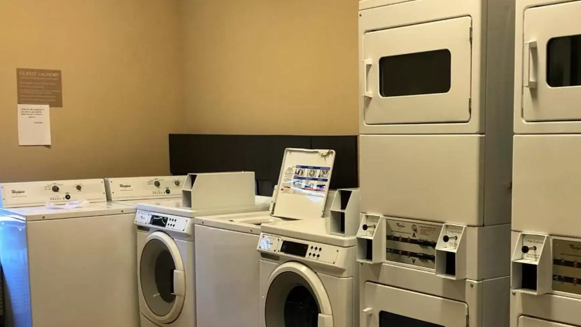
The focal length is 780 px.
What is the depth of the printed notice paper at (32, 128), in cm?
523.8
